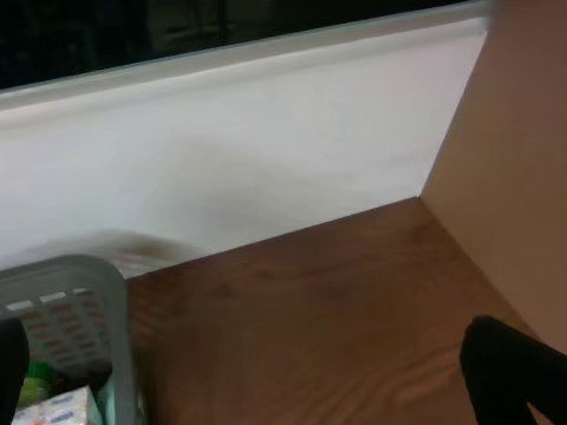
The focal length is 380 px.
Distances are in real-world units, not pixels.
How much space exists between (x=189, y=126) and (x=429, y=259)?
510 mm

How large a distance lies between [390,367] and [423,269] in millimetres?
205

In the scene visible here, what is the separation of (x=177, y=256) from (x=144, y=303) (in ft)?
0.341

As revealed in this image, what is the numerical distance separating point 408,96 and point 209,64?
0.331 meters

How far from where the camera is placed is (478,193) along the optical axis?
69.8 centimetres

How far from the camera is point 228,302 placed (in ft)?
2.235

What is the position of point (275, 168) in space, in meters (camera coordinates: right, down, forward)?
(-0.014, -0.074, 0.639)

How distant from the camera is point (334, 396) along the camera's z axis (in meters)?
0.584

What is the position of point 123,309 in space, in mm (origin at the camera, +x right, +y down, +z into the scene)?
(-159, 97, 368)

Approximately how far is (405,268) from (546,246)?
219 millimetres

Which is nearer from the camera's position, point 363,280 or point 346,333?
point 346,333

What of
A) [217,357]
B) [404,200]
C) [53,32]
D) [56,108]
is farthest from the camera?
[53,32]

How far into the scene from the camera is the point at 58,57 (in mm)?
1194

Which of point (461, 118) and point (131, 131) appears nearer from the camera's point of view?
point (131, 131)

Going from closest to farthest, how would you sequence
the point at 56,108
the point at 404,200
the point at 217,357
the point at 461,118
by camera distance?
the point at 56,108, the point at 217,357, the point at 461,118, the point at 404,200

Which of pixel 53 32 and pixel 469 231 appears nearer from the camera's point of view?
pixel 469 231

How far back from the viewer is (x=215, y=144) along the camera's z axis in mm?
558

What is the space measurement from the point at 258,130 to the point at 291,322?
327 millimetres

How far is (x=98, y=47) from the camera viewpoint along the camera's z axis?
4.041 feet

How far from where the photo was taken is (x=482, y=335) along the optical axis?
9.0 centimetres

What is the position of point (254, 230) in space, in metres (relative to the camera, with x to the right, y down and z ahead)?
(-0.058, 0.035, 0.742)

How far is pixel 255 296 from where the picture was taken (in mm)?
690

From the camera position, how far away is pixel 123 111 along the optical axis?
468 mm
